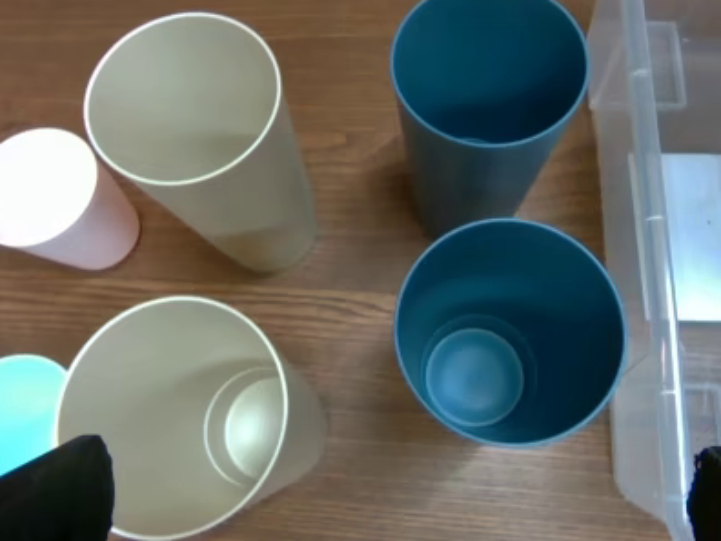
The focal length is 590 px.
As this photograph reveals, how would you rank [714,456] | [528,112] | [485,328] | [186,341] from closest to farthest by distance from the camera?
[714,456]
[186,341]
[528,112]
[485,328]

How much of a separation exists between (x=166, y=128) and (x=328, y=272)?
14.2 cm

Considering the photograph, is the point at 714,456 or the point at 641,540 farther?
the point at 641,540

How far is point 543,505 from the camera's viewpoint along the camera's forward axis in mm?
357

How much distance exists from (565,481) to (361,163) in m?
0.258

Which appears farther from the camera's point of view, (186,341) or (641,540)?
(641,540)

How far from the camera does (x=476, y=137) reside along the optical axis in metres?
0.387

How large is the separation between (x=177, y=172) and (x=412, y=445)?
0.220 m

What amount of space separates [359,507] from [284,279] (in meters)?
0.157

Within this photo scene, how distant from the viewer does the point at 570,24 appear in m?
0.264

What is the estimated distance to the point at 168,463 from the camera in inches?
12.25

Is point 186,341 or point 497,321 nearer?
point 186,341

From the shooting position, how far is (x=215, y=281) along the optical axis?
0.423m

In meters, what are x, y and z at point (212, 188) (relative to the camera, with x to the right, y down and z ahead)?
(-0.065, -0.036, 0.267)

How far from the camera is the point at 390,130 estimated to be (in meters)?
0.443

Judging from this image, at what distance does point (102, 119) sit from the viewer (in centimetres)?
28.2

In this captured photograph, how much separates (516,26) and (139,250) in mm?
298

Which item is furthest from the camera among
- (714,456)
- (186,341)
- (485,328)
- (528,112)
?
(485,328)

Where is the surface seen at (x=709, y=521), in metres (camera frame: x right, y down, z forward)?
(0.053, 0.039, 0.087)

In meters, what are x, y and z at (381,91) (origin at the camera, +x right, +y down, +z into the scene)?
(0.017, -0.138, 0.454)

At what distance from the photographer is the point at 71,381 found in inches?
9.37

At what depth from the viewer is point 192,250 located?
431mm

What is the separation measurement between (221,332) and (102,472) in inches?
7.33
